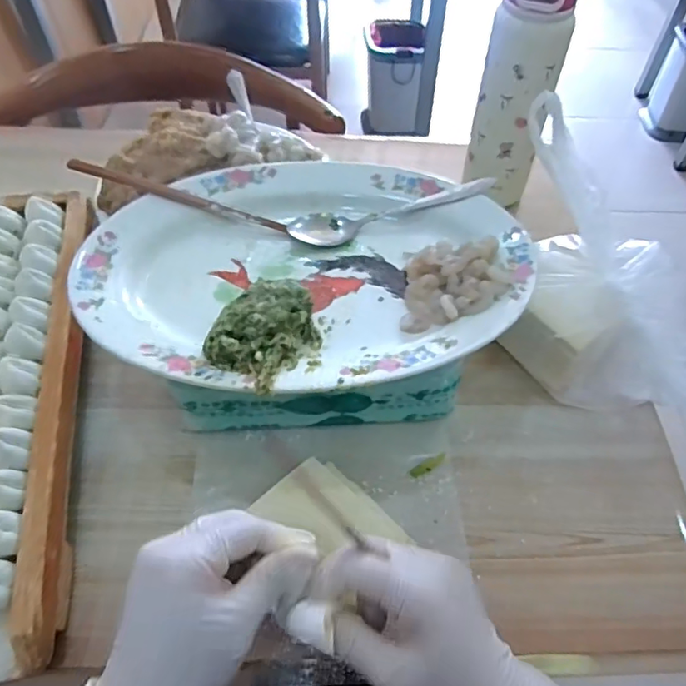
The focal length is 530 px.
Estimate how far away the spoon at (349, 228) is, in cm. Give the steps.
Opposite edges: (287, 230), (492, 187)
True size across the view ≈ 18.1 cm
Apparent size = √((492 - 287)² + (230 - 187)²) = 209 px
Depth = focal length × true size / apparent size = 530 × 18.1 / 209 = 45.9 cm
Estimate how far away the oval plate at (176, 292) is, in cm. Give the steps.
Opposite edges: (68, 277), (534, 277)
True size across the view ≈ 36.7 cm
Apparent size = 534 - 68 = 466 px
Depth = focal length × true size / apparent size = 530 × 36.7 / 466 = 41.7 cm
